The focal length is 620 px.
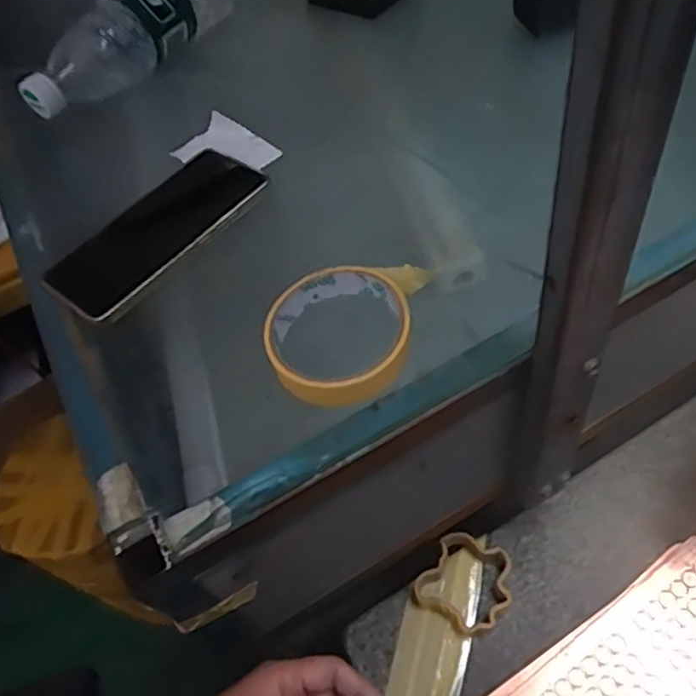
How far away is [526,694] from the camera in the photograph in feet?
1.255

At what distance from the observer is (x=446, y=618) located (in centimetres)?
48.6

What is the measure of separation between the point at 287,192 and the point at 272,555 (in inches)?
11.41

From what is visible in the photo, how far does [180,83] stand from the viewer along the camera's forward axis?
0.609 meters

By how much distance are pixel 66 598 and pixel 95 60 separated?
1.017m

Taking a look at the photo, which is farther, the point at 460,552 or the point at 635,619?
the point at 460,552

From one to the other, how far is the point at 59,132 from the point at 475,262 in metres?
0.399

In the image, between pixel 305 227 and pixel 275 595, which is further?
pixel 305 227

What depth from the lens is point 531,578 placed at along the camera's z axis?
19.82 inches

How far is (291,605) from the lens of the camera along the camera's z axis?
0.450m

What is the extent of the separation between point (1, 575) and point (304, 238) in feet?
3.106

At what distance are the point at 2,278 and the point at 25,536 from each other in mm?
318

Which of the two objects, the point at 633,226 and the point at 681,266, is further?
the point at 681,266

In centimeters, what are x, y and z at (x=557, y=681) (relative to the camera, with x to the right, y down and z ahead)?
(13.4, 21.3, 38.2)

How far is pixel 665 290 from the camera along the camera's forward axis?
39.5cm

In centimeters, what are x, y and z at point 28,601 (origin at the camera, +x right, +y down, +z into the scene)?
(-58.5, 46.7, 117.3)

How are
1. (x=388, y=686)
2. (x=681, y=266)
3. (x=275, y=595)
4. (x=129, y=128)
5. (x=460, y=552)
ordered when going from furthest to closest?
(x=129, y=128) > (x=460, y=552) > (x=388, y=686) > (x=275, y=595) > (x=681, y=266)

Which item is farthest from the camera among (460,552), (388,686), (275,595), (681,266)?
(460,552)

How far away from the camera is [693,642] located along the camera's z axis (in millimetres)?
377

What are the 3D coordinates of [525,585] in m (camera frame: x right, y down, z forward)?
(0.148, 0.198, 0.501)

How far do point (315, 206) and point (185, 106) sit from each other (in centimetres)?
20.8

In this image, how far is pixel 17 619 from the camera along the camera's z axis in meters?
1.180

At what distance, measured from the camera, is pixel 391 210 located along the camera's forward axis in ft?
1.840
